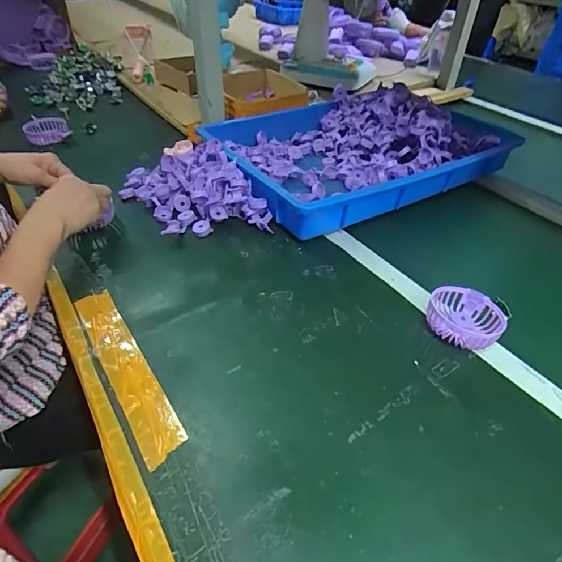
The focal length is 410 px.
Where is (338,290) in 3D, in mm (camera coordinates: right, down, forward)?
(79, 14, 565)

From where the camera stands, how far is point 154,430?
1.380 ft

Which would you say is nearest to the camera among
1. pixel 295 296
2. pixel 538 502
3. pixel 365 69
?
pixel 538 502

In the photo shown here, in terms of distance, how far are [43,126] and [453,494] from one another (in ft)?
3.362

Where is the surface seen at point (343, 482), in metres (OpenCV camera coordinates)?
(0.058, 0.187, 0.382)

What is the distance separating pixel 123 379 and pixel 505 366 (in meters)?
0.441

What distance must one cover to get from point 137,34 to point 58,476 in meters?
1.407

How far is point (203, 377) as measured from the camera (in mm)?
469

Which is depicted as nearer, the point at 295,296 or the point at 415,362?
the point at 415,362

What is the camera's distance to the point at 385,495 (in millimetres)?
372

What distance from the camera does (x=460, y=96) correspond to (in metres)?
1.185

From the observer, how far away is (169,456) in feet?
1.325

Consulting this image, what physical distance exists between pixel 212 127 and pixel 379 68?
2.479 feet

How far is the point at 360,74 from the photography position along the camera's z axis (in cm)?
112.0

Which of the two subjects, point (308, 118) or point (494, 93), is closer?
point (308, 118)

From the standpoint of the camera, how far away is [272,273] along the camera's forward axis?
1.935 feet

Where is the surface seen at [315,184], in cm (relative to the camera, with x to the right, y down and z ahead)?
(6.1, -17.0, 72.5)

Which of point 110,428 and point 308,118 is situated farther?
point 308,118

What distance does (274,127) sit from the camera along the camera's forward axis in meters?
0.898

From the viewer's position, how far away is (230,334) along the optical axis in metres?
0.509

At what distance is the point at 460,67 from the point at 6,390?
4.515 feet

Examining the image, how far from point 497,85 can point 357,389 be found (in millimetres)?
1575

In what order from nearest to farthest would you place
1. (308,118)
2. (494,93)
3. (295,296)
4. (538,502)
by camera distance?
(538,502), (295,296), (308,118), (494,93)
